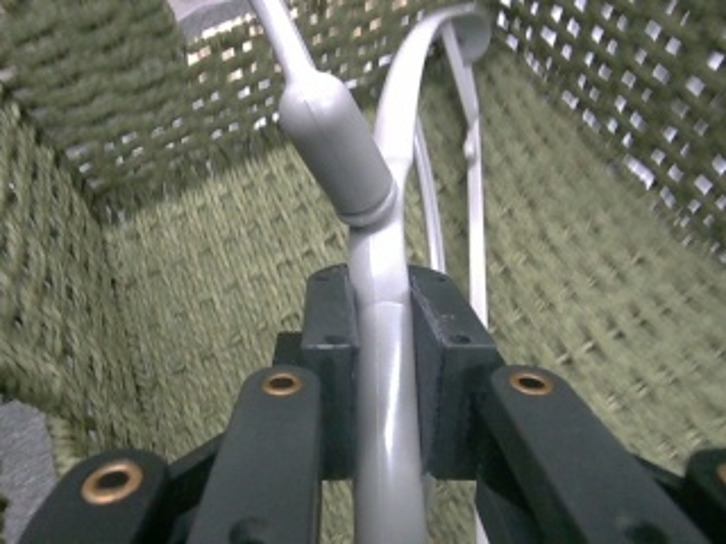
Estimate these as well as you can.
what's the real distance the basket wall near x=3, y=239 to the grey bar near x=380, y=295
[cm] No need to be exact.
13
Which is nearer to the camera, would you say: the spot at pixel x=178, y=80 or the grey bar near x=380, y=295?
grey bar near x=380, y=295
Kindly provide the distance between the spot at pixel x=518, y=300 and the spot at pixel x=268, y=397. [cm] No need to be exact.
17
